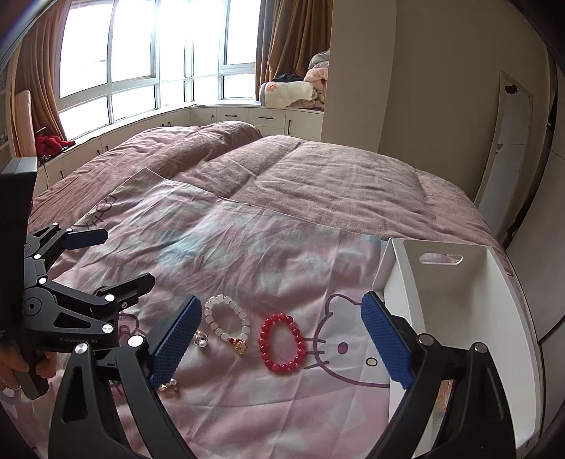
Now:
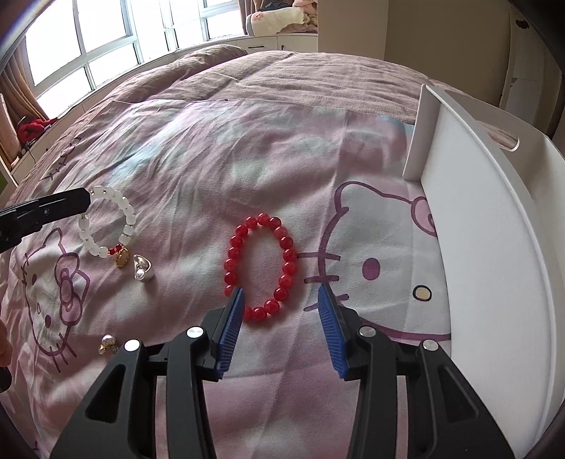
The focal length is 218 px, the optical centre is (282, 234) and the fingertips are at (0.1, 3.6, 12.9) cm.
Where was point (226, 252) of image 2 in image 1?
[259, 334]
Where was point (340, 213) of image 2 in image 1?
[327, 316]
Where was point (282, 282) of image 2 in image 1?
[293, 353]
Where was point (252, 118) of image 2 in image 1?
[272, 233]
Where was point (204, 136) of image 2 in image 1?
[238, 245]
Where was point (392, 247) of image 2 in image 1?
[356, 336]
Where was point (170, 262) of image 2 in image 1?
[220, 336]
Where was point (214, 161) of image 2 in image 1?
[248, 269]
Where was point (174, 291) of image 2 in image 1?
[224, 354]
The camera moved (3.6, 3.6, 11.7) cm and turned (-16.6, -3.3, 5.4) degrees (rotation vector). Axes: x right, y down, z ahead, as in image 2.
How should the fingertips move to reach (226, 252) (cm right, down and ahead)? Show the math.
Match in image 1: (259, 334)
Lens distortion: small
Corrected for the turn = (259, 334) rotated by (16.6, 3.3, -5.4) degrees = (279, 266)
Shift in x = 279 - 226 = 53 px
Pixels from centre = 279 - 282 = -3 px
Depth = (focal length * move right - pixels from centre * move ahead) / shift = (218 * 3.6 - (-3) * 11.7) / 53 = (784.8 - (-35.1)) / 53 = 819.9 / 53 = 15.5 cm
Right of the camera = (x - centre x) * depth / focal length = (226 - 282) * 15.5 / 218 = -4.0 cm
Down from the camera = (y - centre y) * depth / focal length = (252 - 234) * 15.5 / 218 = 1.3 cm
From the fingertips = (right, down, depth) - fingertips = (-4.0, 1.3, 15.5) - (0.1, 3.6, 12.9) = (-4.1, -2.3, 2.6) cm
Between the fingers? no
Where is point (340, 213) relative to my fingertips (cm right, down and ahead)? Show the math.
Match in image 1: (327, 316)
Lens distortion: too large to triangulate
Depth: about 16.1 cm
Right of the camera = (x - centre x) * depth / focal length = (340 - 282) * 16.1 / 218 = 4.3 cm
Down from the camera = (y - centre y) * depth / focal length = (213 - 234) * 16.1 / 218 = -1.6 cm
From the fingertips = (right, down, depth) - fingertips = (4.3, -1.6, 16.1) - (0.1, 3.6, 12.9) = (4.2, -5.2, 3.2) cm
Between the fingers? no
